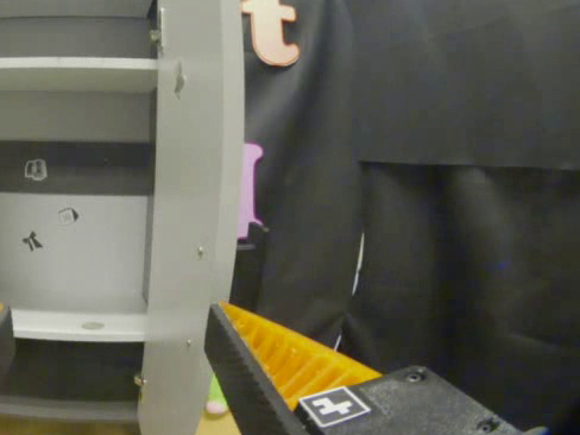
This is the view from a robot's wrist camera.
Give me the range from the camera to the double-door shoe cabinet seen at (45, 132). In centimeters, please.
56.0 cm

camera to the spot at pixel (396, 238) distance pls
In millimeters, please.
1232 mm

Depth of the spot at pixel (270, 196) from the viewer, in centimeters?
114.0 cm

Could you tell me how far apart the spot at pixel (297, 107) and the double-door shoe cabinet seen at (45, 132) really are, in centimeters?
75.7 cm

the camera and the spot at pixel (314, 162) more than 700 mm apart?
Yes

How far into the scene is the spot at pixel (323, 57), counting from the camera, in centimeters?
117.3 cm

